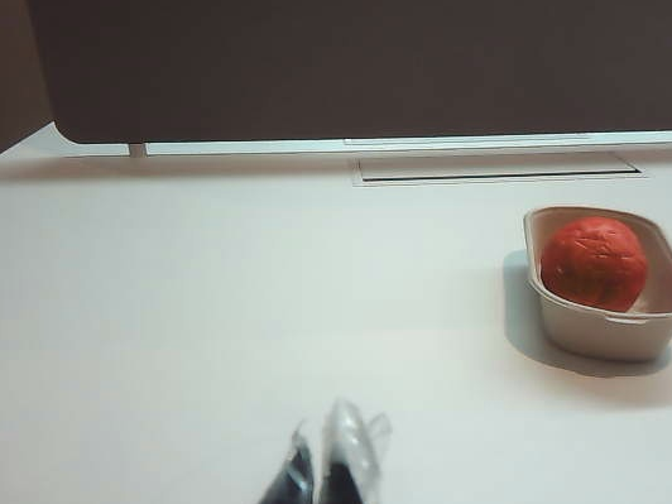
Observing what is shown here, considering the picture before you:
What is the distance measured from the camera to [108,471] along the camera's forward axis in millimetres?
323

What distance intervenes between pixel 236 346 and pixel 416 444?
15.5cm

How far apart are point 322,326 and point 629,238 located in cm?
23.7

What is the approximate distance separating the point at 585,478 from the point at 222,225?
17.16 inches

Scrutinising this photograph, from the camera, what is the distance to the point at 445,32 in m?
0.76

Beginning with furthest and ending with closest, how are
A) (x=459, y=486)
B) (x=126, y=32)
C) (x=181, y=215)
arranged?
1. (x=126, y=32)
2. (x=181, y=215)
3. (x=459, y=486)

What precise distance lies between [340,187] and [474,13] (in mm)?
299

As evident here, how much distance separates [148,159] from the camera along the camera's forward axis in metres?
0.84

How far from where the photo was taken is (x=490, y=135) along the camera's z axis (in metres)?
0.85

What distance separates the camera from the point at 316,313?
45.9cm

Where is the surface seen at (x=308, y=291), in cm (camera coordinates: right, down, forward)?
(-2.3, 3.3, 49.1)

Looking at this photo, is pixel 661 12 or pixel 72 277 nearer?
pixel 72 277

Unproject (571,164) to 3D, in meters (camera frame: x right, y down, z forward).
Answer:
(0.330, -0.122, 0.784)

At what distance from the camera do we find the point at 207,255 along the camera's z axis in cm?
55.8

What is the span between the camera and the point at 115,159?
2.772ft

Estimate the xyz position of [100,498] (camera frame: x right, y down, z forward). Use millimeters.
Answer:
(-121, 126, 307)

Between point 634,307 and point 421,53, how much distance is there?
0.47 m

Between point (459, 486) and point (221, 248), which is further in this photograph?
point (221, 248)

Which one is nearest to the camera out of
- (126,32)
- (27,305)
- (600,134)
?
(27,305)

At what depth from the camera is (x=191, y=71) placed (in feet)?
2.57

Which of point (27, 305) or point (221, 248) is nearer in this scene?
point (27, 305)

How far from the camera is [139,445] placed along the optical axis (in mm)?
340

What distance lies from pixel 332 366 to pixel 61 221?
398 mm
